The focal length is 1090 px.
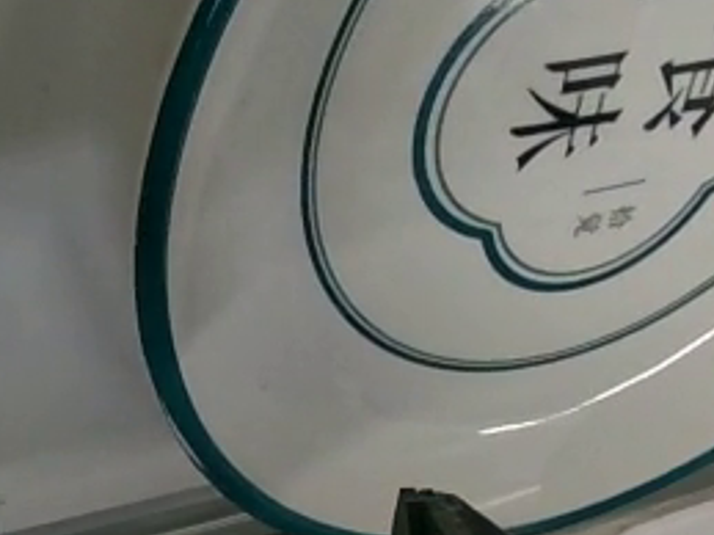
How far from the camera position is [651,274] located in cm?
22.2

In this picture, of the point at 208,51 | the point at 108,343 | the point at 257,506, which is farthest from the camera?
the point at 257,506

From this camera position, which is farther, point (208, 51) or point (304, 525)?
point (304, 525)

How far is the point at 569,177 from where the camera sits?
0.19m

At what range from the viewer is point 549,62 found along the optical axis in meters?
0.18

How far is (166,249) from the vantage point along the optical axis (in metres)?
0.16

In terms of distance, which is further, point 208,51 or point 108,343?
point 108,343

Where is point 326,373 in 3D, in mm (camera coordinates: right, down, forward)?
(-6, 20, 197)

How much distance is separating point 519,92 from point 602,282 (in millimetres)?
55

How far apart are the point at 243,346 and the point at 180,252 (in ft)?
0.09

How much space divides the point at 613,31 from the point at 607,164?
0.03 metres

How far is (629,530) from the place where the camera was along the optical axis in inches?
10.86

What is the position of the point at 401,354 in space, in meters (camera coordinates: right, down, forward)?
(0.008, 0.016, 0.204)

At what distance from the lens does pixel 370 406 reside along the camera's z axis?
8.14 inches

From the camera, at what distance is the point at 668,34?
7.19 inches

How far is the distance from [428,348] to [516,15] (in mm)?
66

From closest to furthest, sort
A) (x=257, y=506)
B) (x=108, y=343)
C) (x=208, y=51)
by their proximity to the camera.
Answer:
(x=208, y=51)
(x=108, y=343)
(x=257, y=506)

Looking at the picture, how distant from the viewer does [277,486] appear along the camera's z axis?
20.3 centimetres

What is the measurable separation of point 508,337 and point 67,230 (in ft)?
0.31

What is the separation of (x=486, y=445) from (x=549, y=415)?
1.6 centimetres

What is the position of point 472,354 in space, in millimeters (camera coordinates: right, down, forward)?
(22, 17, 214)

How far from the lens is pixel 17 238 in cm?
15.3

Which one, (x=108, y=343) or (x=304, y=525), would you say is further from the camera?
(x=304, y=525)
